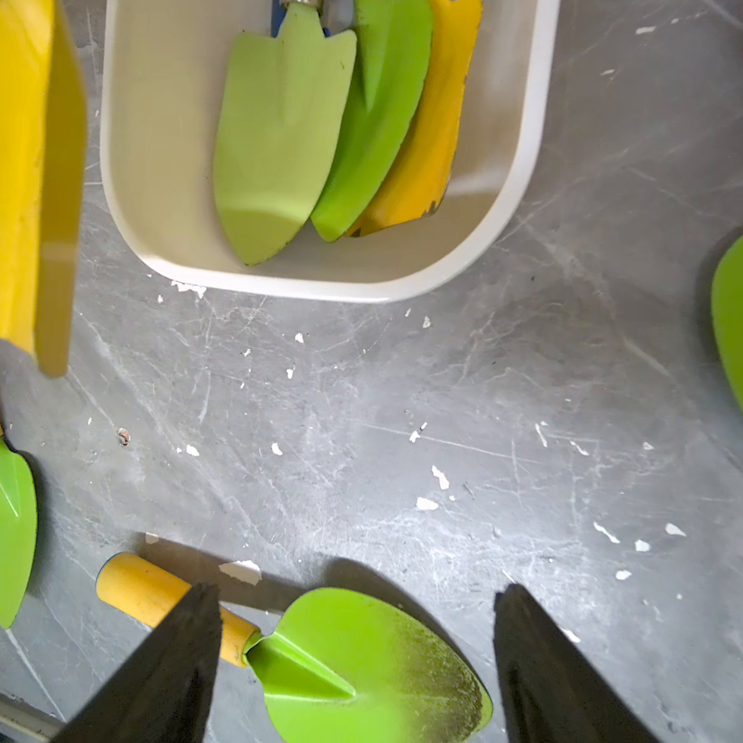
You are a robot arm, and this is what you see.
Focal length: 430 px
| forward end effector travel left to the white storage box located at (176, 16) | 17.1 cm. |
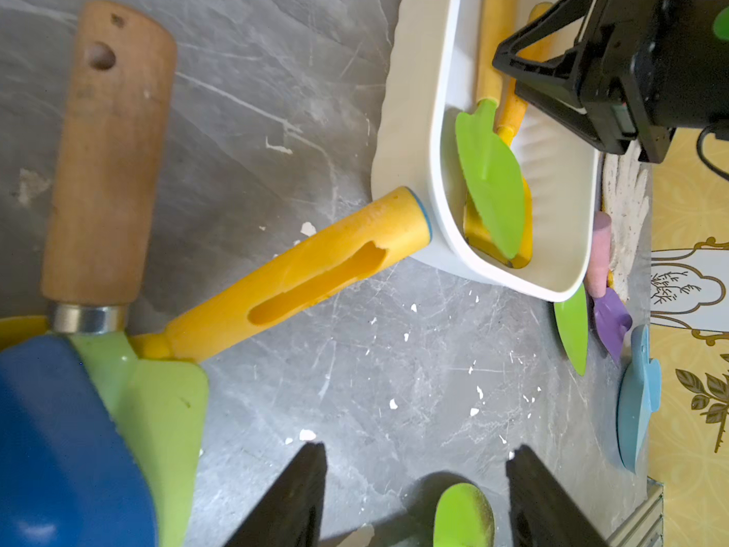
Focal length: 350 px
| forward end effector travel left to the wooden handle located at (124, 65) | 4.7 cm. |
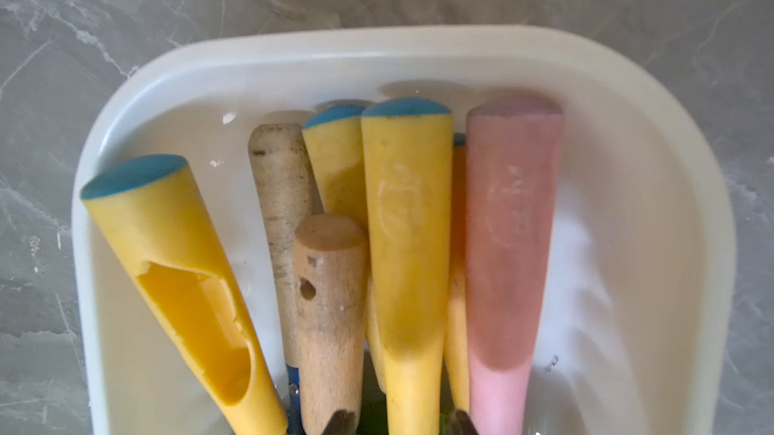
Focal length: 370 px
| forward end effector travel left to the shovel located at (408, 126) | 2.6 cm. |
